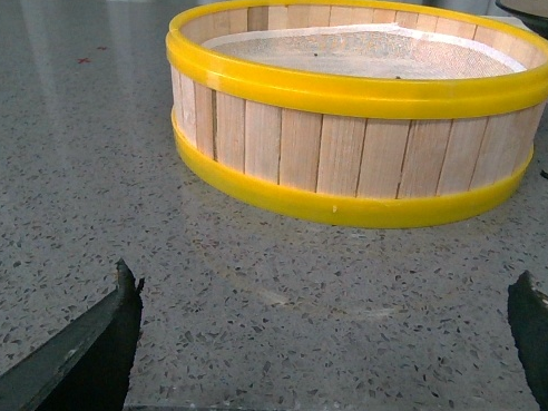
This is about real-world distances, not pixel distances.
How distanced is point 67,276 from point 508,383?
155mm

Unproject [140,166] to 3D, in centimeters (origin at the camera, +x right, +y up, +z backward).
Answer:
(-7.2, 2.1, -24.2)

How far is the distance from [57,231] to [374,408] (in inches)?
5.73

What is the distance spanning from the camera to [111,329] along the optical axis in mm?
84

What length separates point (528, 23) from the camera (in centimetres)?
40.3

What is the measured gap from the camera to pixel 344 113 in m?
0.172

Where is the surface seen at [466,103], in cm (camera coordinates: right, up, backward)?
(7.6, 4.0, -17.3)

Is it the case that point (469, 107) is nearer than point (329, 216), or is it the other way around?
point (469, 107)

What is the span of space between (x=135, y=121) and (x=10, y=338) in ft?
0.592

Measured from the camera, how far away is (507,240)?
19.7 cm

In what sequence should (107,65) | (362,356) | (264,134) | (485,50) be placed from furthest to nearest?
1. (107,65)
2. (485,50)
3. (264,134)
4. (362,356)

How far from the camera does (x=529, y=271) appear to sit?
0.589 ft

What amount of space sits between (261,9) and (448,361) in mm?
287

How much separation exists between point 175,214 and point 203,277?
4.6 cm

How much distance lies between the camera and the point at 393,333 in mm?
149

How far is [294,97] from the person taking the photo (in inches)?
6.89

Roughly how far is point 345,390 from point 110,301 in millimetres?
77

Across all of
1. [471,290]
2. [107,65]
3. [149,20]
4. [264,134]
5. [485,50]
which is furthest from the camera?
[149,20]

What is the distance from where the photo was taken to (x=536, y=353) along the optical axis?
88mm

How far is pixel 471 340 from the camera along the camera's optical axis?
0.148 meters

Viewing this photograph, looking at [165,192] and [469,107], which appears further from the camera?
[165,192]

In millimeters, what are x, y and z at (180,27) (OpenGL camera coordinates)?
(-53, 101, -252)

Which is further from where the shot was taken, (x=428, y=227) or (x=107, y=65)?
(x=107, y=65)
